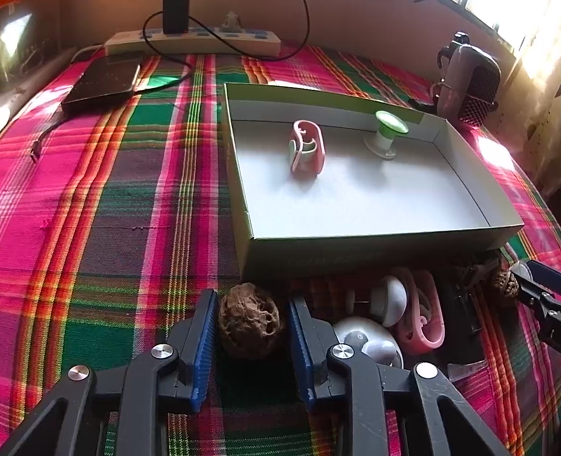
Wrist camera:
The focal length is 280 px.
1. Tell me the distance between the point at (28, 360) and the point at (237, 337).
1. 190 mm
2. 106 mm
2. 106 mm
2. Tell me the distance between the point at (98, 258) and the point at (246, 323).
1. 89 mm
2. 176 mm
1. 89 mm
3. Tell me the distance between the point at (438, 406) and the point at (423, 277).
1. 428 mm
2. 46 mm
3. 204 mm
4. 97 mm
4. 97 mm
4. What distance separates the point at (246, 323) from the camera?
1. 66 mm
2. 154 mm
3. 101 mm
3. 101 mm
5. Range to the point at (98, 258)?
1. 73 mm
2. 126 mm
2. 126 mm
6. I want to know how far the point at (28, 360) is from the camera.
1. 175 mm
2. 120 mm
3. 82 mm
3. 82 mm
